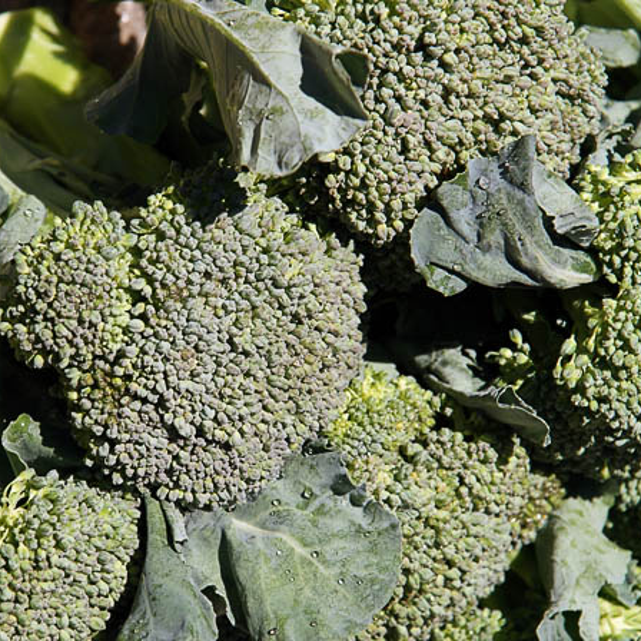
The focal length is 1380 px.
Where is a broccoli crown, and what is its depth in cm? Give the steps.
Location: (192, 335)
Edges: (6, 301), (358, 367)
Span in the image = √((358 - 6)² + (367 - 301)²) = 358 px
Physical span ≈ 10.8 cm
Depth = focal length · physical span / span in the image = 1380 · 10.8 / 358 = 41.6 cm
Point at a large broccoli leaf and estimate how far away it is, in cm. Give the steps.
Location: (505, 228)
Edges: (411, 238), (595, 218)
Span in the image = √((595 - 411)² + (238 - 218)²) = 185 px
Physical span ≈ 5.8 cm
Depth = focal length · physical span / span in the image = 1380 · 5.8 / 185 = 43.3 cm
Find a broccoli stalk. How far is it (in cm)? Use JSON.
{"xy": [50, 92], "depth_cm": 50.2}
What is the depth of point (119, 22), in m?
0.527
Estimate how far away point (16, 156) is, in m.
0.478
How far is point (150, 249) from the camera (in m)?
0.414
